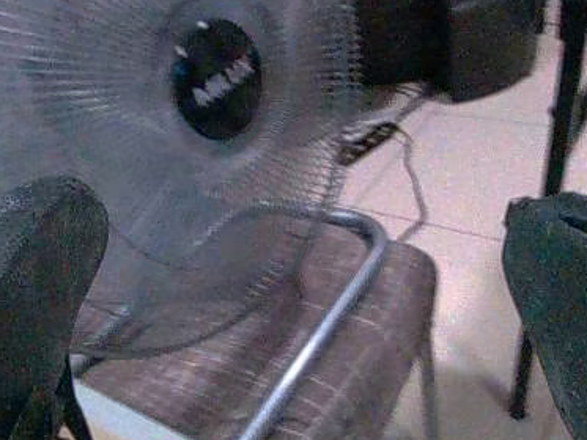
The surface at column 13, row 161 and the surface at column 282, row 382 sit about 366 mm from each other.
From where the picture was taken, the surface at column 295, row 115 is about 583 mm away.
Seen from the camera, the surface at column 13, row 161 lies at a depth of 395 mm.
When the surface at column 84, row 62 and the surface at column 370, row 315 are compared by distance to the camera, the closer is the surface at column 84, row 62.
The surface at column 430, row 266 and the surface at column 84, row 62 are 515 mm apart.
